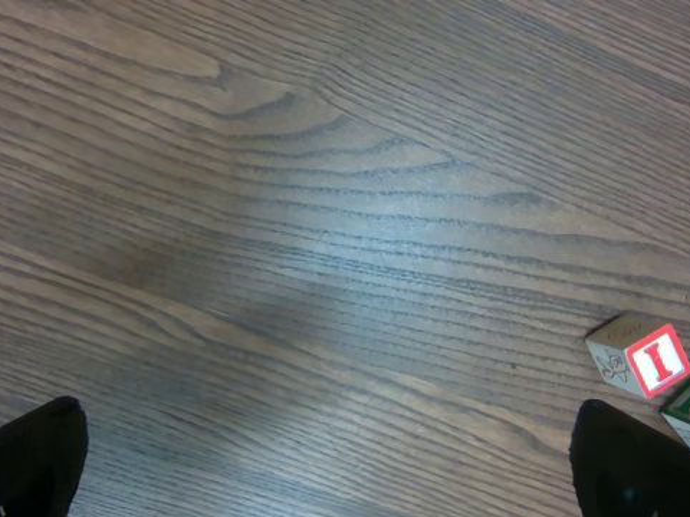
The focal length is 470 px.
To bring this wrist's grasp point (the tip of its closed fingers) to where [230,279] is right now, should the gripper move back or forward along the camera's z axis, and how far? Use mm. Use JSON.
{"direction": "forward", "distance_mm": 143}

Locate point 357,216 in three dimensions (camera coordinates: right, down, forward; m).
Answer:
(0.006, -0.022, 0.248)

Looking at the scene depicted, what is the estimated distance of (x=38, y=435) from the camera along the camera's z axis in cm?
7.3

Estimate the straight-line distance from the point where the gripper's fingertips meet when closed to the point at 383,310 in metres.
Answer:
0.159

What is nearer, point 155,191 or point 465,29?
point 155,191

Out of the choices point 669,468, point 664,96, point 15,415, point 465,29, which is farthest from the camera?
point 664,96

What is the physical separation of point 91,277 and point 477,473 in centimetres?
23.2

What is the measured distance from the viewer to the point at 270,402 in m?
0.243

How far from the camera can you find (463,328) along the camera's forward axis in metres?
0.260

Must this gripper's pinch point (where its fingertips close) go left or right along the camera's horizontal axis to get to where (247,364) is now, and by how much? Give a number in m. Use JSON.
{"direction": "left", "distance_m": 0.045}

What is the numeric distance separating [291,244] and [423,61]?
0.122 meters

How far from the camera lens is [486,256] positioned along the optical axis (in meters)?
0.261

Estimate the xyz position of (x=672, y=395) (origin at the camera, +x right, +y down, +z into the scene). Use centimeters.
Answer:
(19.1, 8.0, 28.0)

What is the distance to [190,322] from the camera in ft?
0.769

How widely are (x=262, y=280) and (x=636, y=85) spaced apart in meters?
0.240

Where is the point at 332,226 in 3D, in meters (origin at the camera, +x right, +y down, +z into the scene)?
(-0.007, -0.017, 0.246)

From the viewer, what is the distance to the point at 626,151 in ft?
0.900

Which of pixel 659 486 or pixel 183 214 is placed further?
pixel 183 214

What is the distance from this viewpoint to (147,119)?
229 mm

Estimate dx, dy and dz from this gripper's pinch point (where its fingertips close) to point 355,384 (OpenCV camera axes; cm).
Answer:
(1.1, 3.3, 15.5)

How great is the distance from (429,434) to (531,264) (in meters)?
0.110

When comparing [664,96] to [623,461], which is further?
[664,96]

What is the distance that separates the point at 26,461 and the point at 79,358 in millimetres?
177

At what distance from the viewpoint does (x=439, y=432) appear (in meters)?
0.259

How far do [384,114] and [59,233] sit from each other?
0.578 feet

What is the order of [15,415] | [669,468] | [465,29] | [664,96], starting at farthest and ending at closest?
[664,96]
[465,29]
[15,415]
[669,468]

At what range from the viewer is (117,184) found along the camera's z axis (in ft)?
0.745
